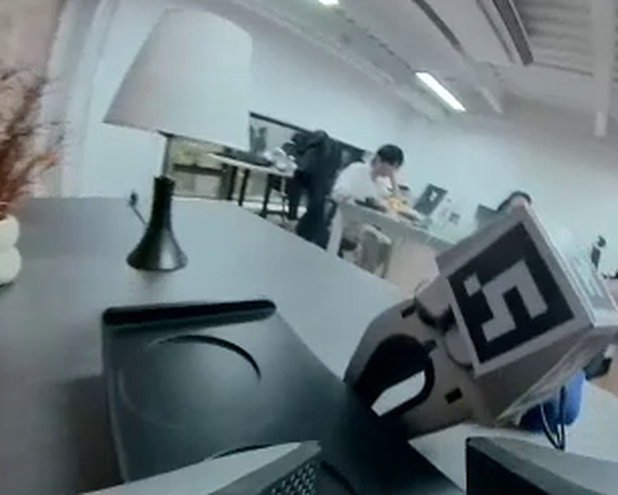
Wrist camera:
Judging by eye, the point at (558, 23) is 6.1 feet from the camera.
Measured from the camera, the point at (467, 186) is 13.5 feet away.
Looking through the camera, the point at (431, 192) is about 6.1 feet away.
